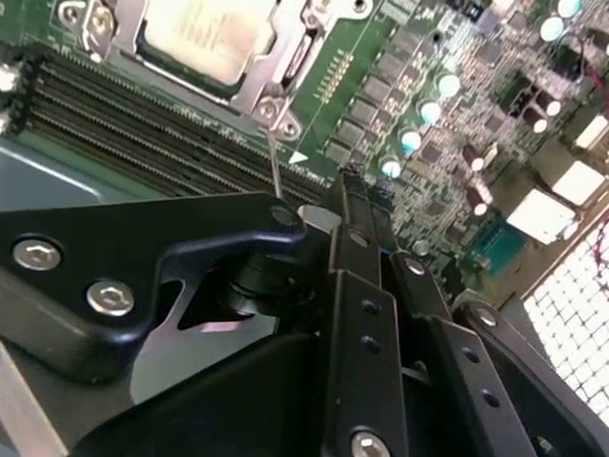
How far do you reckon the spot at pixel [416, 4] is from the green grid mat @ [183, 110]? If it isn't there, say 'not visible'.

not visible

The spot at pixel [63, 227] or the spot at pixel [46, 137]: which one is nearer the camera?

the spot at pixel [63, 227]

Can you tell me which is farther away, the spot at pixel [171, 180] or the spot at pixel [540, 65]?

the spot at pixel [171, 180]

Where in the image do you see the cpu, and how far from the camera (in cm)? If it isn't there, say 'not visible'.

[205, 10], 18.6 cm

